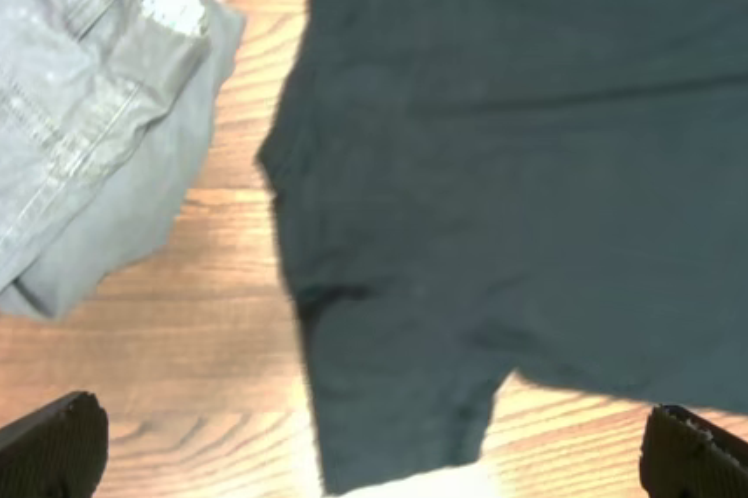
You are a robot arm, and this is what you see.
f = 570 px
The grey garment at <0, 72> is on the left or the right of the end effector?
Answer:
Left
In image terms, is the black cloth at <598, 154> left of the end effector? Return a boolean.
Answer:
False
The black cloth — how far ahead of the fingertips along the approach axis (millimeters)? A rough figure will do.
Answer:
351 mm
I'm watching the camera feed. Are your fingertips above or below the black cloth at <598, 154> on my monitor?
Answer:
Below
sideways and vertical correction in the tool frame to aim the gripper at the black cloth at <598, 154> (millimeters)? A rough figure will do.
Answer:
Right: 172 mm; down: 73 mm
